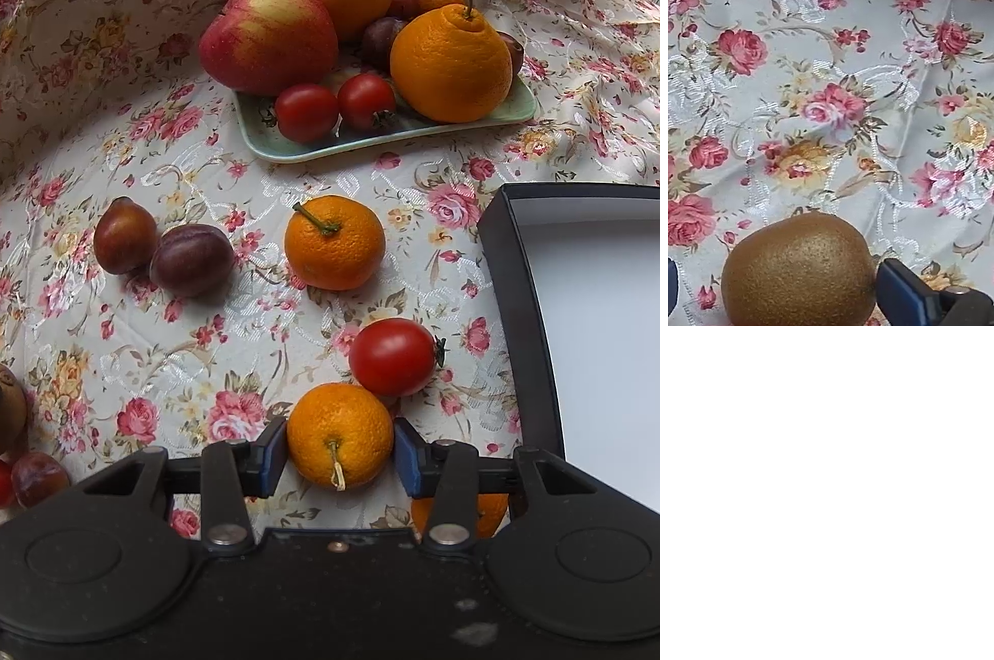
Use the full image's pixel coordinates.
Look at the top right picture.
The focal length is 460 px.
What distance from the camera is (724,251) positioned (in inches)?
7.38

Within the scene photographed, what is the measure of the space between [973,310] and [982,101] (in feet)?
0.511

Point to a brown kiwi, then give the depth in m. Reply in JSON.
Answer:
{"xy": [799, 279], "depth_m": 0.149}

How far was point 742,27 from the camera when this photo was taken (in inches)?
8.68

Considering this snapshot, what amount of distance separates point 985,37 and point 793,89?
11.5 cm

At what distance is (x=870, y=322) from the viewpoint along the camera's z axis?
18.7 centimetres

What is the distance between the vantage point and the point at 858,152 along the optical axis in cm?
20.9

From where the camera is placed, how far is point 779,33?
22.2 cm

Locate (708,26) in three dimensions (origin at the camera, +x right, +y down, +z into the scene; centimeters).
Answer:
(-6.1, -7.0, 21.8)

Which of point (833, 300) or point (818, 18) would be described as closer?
point (833, 300)

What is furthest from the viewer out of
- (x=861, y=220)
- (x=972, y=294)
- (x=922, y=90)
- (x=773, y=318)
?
(x=922, y=90)

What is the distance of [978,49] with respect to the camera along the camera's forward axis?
237 millimetres

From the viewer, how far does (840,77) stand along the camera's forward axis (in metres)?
0.219

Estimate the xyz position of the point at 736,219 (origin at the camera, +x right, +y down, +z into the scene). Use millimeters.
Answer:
(-41, 25, 192)

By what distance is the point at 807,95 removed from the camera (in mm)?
214

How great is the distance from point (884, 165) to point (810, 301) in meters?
0.082

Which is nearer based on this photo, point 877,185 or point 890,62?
point 877,185

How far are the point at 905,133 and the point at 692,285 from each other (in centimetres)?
11.9
